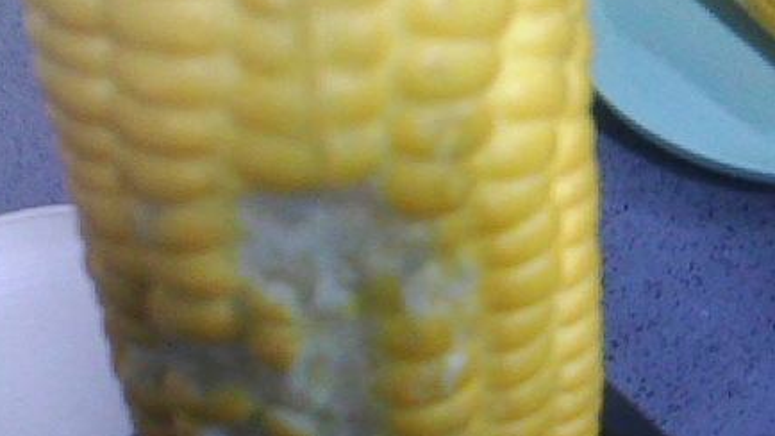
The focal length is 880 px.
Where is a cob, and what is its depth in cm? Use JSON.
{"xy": [308, 33], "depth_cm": 6.5}
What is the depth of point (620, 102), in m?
0.372
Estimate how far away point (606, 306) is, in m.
0.340
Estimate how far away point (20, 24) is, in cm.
47.2
